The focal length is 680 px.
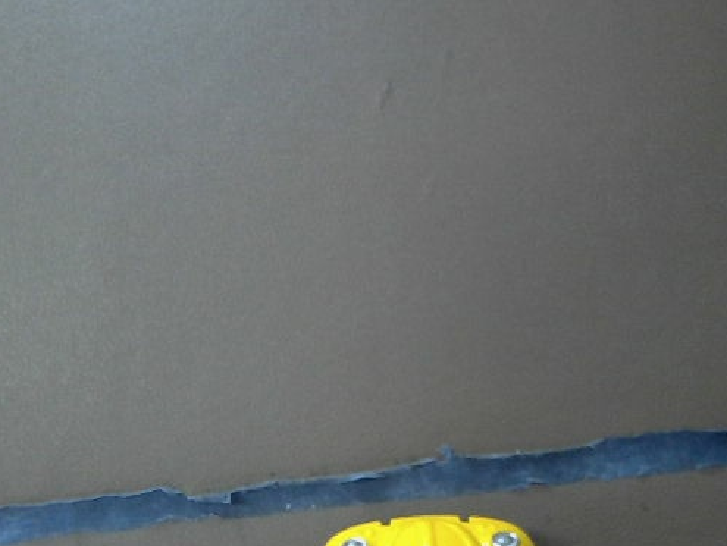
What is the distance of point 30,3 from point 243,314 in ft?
0.426

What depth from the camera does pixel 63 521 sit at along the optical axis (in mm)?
175

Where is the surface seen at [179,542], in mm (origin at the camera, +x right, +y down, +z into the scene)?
(-46, 67, 169)

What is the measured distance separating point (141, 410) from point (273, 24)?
120mm

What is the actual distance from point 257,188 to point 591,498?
0.393 feet

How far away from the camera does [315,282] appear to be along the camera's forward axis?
0.185m

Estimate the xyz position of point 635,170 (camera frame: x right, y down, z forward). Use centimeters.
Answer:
(7.3, -2.7, 18.2)

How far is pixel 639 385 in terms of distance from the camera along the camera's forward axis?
16.5cm

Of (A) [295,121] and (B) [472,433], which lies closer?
(B) [472,433]

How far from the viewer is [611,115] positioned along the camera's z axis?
187 millimetres

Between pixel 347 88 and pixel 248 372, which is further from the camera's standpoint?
pixel 347 88

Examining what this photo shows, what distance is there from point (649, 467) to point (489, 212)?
7.6 cm

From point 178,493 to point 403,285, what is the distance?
0.257 ft

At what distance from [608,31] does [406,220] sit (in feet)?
0.264

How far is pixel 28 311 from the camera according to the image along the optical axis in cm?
19.4

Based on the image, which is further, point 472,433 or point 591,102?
point 591,102

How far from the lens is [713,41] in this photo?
19.0 cm

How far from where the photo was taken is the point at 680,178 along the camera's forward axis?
0.179m

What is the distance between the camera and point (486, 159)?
0.189 metres

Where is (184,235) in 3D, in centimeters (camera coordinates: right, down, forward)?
(-5.0, -1.0, 19.4)

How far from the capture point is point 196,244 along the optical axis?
0.633ft
